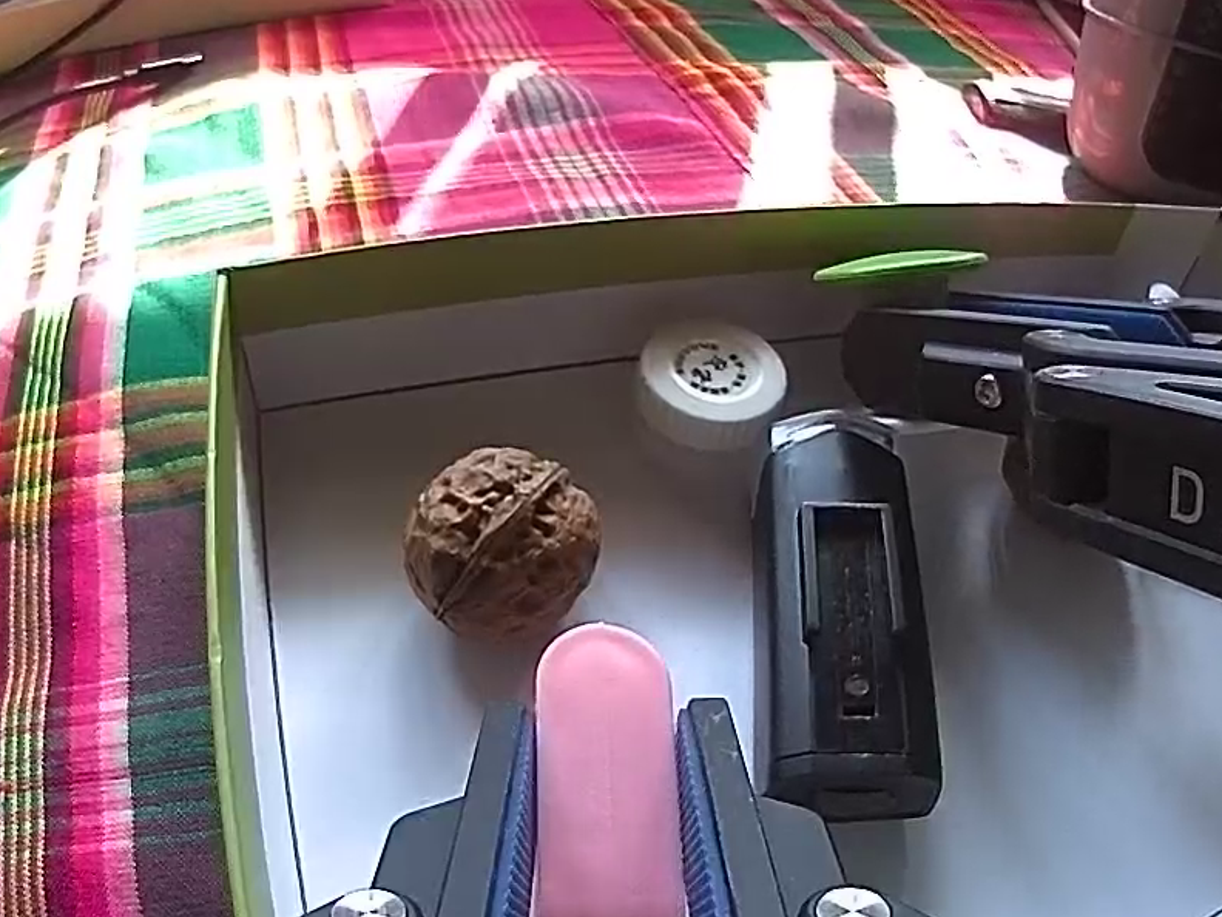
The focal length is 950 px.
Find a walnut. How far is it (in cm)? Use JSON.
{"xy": [505, 542], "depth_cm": 13.6}
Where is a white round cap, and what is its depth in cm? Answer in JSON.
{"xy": [710, 382], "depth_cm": 16.5}
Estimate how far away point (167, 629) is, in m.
0.15
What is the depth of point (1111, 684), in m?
0.15
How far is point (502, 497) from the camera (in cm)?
13.9
